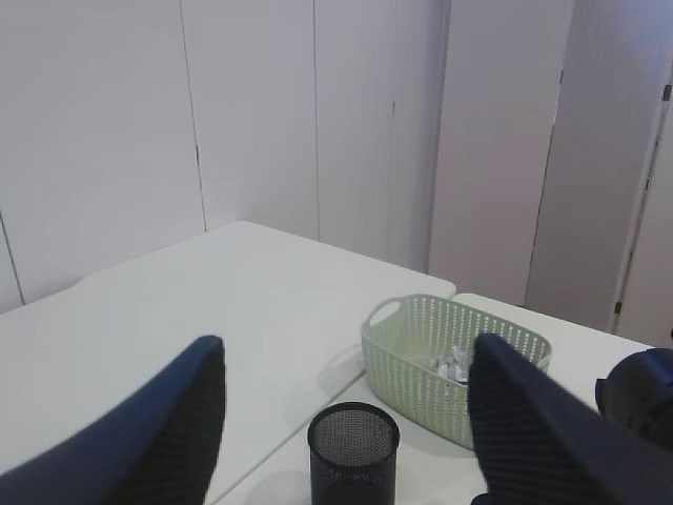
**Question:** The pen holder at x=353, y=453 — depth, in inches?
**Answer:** 21.0

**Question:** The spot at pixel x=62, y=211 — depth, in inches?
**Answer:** 38.9

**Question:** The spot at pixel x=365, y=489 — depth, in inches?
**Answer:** 18.8

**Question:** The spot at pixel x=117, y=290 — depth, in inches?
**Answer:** 39.4

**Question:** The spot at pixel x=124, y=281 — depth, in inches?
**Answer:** 40.9

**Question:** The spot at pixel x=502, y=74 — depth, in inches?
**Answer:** 74.6

